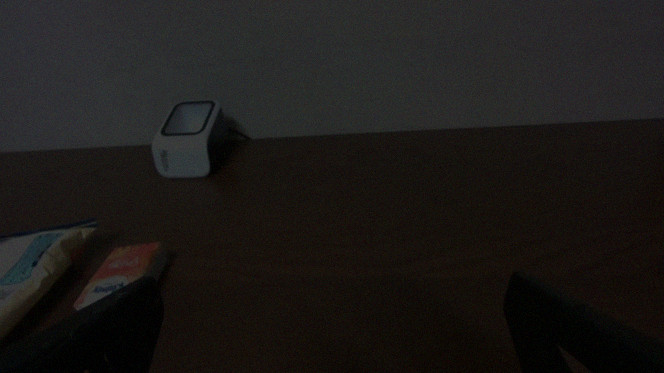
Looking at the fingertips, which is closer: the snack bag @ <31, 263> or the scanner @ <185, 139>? the snack bag
